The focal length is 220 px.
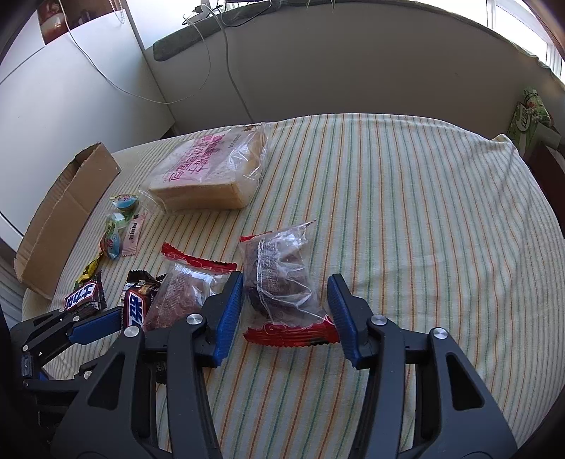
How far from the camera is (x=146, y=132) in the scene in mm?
552

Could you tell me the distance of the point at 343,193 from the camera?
162mm

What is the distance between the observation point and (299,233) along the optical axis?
0.144 m

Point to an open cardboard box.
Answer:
(67,219)

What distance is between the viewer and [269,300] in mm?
101

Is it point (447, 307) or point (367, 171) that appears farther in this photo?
point (367, 171)

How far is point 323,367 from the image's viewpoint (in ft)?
0.316

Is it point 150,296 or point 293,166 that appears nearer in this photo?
point 150,296

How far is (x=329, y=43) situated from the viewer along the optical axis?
0.377m

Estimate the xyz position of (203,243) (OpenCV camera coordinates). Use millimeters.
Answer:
(-63, 16, 163)

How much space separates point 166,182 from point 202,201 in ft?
0.116

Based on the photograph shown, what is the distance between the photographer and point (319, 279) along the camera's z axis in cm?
12.7

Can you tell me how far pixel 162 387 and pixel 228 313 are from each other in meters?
0.096

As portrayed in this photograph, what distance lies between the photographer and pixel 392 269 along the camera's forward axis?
0.394 feet

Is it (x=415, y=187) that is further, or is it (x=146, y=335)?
(x=415, y=187)

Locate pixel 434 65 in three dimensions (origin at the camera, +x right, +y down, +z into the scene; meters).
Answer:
(0.377, -0.396, 0.335)

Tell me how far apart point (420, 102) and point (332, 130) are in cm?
45.1

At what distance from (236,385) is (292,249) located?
0.087 meters
